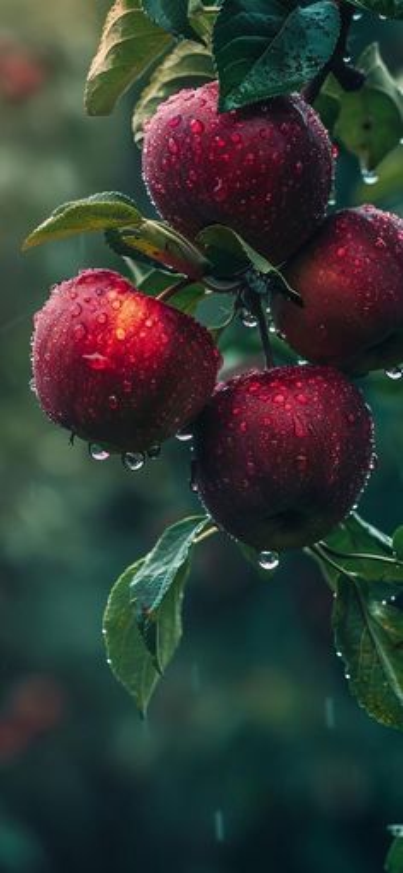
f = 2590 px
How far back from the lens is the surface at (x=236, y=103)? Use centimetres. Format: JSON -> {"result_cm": 98.6}
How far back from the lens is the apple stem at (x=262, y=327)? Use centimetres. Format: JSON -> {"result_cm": 104.8}
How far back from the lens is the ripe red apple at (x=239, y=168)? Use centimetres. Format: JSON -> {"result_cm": 100.4}
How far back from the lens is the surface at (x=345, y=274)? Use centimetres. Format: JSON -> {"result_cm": 103.5}
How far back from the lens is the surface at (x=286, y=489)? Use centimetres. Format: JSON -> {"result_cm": 103.0}
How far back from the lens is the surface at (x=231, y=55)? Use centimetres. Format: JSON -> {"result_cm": 99.2}
